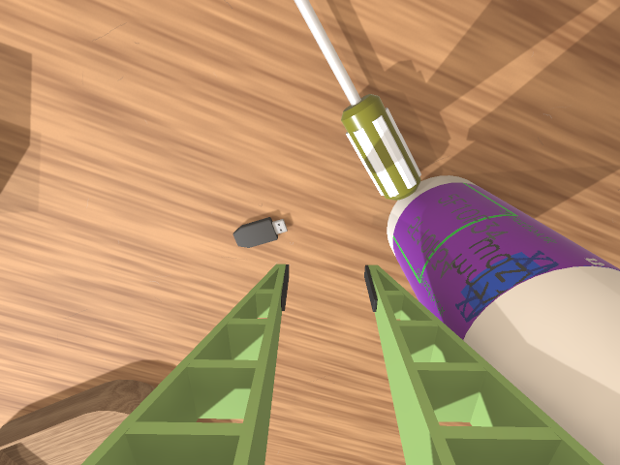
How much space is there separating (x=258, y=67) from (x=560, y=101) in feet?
0.52

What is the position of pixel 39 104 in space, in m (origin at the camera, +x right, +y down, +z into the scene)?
(-0.139, -0.066, 0.171)

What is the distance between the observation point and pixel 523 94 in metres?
0.17

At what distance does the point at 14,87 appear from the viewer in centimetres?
16.8

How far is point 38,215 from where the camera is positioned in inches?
7.70

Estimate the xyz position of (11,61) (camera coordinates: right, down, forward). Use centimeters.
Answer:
(-14.7, -8.4, 16.3)

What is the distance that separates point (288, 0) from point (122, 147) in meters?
0.11

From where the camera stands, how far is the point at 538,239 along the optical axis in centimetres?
11.2

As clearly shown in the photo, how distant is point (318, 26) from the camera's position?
0.482ft

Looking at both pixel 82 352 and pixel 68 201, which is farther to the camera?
pixel 82 352

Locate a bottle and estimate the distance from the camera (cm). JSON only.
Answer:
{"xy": [518, 301], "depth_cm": 9.3}

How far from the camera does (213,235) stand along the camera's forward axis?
203 mm

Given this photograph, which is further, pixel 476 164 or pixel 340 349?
pixel 340 349

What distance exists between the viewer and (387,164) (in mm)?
164

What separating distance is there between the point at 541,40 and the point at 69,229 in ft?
0.91

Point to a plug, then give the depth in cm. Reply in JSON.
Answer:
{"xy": [259, 232], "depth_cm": 19.6}

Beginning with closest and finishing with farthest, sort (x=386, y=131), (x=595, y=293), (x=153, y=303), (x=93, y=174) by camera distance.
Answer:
(x=595, y=293), (x=386, y=131), (x=93, y=174), (x=153, y=303)

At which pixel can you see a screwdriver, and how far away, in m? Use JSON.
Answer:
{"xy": [369, 125], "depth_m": 0.157}

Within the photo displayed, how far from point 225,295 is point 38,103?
146 mm

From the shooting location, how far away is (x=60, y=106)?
0.562 ft
